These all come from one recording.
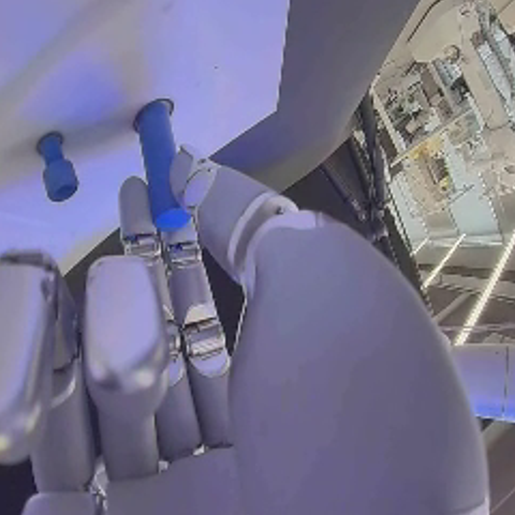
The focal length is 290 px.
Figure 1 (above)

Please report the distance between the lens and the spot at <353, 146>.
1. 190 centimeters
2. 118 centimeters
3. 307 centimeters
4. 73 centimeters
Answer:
4.
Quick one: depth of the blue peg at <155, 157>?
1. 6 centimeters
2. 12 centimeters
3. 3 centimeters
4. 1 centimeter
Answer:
2.
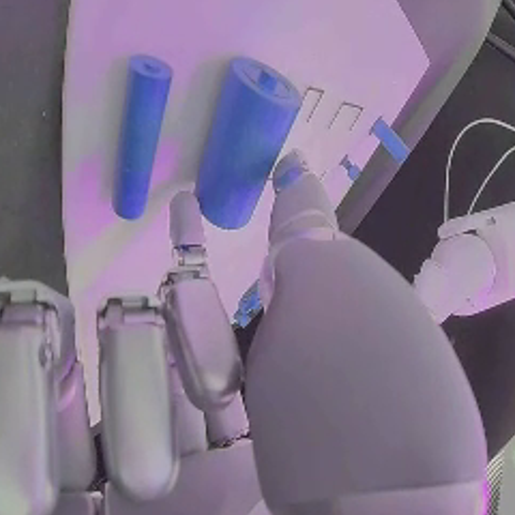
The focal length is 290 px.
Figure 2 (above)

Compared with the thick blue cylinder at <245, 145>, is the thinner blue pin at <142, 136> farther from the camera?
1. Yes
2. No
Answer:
2.
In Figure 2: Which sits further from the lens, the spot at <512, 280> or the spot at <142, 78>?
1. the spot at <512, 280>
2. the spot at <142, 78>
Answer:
1.
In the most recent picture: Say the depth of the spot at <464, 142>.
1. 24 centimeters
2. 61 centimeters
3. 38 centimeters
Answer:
2.
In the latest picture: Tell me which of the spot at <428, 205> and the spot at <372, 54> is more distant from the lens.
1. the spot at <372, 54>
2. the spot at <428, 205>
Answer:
2.
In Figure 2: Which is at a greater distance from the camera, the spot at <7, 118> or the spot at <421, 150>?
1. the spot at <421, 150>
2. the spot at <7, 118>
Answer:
1.
